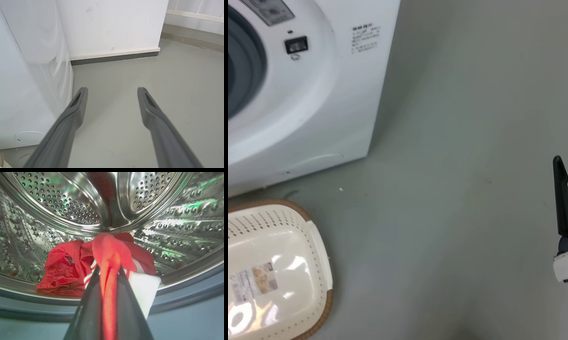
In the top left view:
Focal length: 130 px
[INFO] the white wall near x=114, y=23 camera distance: 80.3 centimeters.
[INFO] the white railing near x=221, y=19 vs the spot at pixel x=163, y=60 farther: The white railing near x=221, y=19.
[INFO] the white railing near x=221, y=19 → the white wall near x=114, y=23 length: 112.0 centimeters.
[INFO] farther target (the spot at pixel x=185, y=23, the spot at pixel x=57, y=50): The spot at pixel x=185, y=23.
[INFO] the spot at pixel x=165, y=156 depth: 6.5 centimeters.
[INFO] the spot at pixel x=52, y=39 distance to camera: 47.0 centimeters.
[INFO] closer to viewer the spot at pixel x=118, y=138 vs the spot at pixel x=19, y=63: The spot at pixel x=19, y=63.
